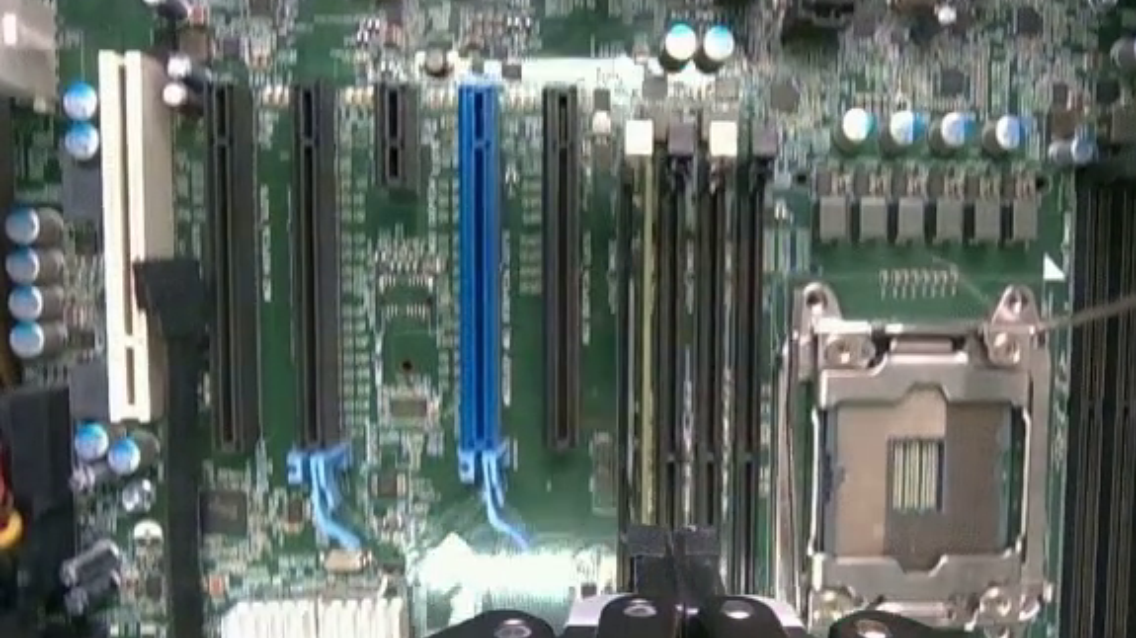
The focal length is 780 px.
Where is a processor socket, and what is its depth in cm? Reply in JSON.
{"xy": [913, 461], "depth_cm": 20.9}
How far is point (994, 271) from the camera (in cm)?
21.0
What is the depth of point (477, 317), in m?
0.193
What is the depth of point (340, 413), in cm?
20.0
